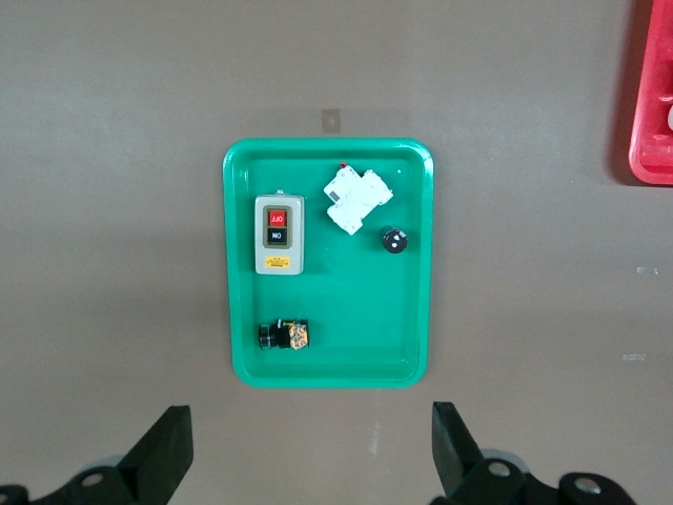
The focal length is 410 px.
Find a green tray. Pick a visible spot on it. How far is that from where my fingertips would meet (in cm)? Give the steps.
Where the fingertips would meet: pixel (314, 411), depth ≈ 16.4 cm
Green tray: pixel (361, 295), depth ≈ 56.3 cm
Forward = object depth − fingertip depth = 56.3 − 16.4 = 39.9 cm
Right of the fingertips ≈ 4.0 cm
Down from the fingertips ≈ -1.0 cm
Total distance = √(forward² + right² + down²) = √(39.9² + 4.0² + (-1.0)²) = 40.1 cm
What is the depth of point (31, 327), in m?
0.577
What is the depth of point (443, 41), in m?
0.504
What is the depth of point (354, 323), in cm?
57.0
